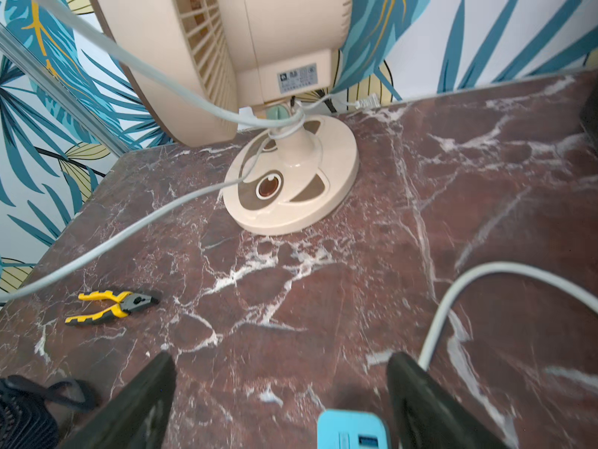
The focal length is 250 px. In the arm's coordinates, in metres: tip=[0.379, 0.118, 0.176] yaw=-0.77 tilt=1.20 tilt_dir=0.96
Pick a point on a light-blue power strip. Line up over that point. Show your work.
Light-blue power strip: pixel (349, 429)
Where the gripper would land: (346, 408)
Gap right in the image ~ 0.001 m
Gap up in the image ~ -0.011 m
Image right, in the arm's axes = (cos(yaw), sin(yaw)) = (cos(-0.77), sin(-0.77)) = (0.718, -0.696)
Image up, in the arm's axes = (-sin(yaw), cos(yaw)) = (0.696, 0.718)
Move = gap right * image right + gap up * image up = 0.001 * (0.718, -0.696) + (-0.011) * (0.696, 0.718) = (-0.007, -0.009) m
Target = tip + move = (0.379, 0.118) + (-0.007, -0.009) = (0.372, 0.109) m
Distance to move = sqrt((-0.007)**2 + (-0.009)**2) = 0.011 m
Lined up already (within 0.02 m)? 0.011 < 0.02, so yes
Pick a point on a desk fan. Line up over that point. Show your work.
Desk fan: pixel (247, 52)
Where the gripper would land: (346, 408)
Gap right in the image ~ -0.023 m
Gap up in the image ~ 0.237 m
Image right, in the arm's axes = (cos(yaw), sin(yaw)) = (cos(-0.77), sin(-0.77)) = (0.718, -0.696)
Image up, in the arm's axes = (-sin(yaw), cos(yaw)) = (0.696, 0.718)
Move = gap right * image right + gap up * image up = -0.023 * (0.718, -0.696) + 0.237 * (0.696, 0.718) = (0.148, 0.186) m
Target = tip + move = (0.379, 0.118) + (0.148, 0.186) = (0.527, 0.304) m
Distance to move = sqrt(0.148**2 + 0.186**2) = 0.238 m
Lined up already (within 0.02 m)? 0.238 >= 0.02, so no
